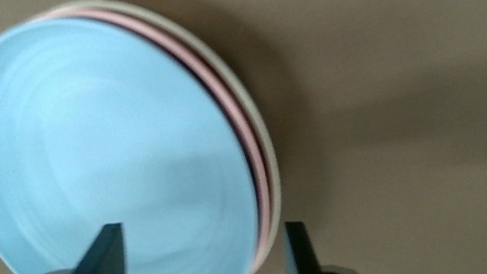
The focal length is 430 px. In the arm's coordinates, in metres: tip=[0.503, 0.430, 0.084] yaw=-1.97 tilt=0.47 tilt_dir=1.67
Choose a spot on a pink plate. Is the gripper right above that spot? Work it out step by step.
Pink plate: pixel (246, 140)
Spot straight below the gripper: (251, 176)
Gap right in the image ≈ -0.004 m
Gap up in the image ≈ 0.018 m
Image right, in the arm's axes = (cos(yaw), sin(yaw)) = (cos(-1.97), sin(-1.97)) = (-0.389, -0.921)
Image up, in the arm's axes = (-sin(yaw), cos(yaw)) = (0.921, -0.389)
Move = gap right × image right + gap up × image up = -0.004 × (-0.389, -0.921) + 0.018 × (0.921, -0.389) = (0.018, -0.003) m
New position = tip + move = (0.503, 0.430) + (0.018, -0.003) = (0.521, 0.427) m
Length of the move = √(0.018² + (-0.003)²) = 0.018 m
Lined up (within 0.02 m)? 0.018 < 0.02, so yes
